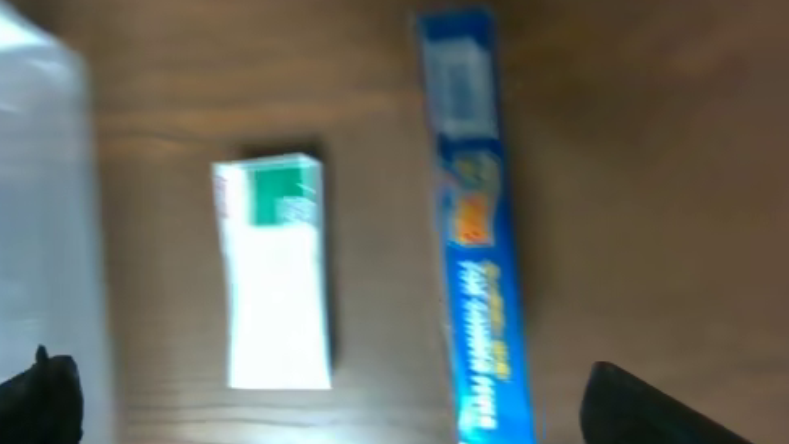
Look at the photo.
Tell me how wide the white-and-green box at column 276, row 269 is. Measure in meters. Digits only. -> 0.053
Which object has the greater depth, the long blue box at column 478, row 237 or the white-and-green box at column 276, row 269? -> white-and-green box
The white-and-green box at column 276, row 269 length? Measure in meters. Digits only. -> 0.122
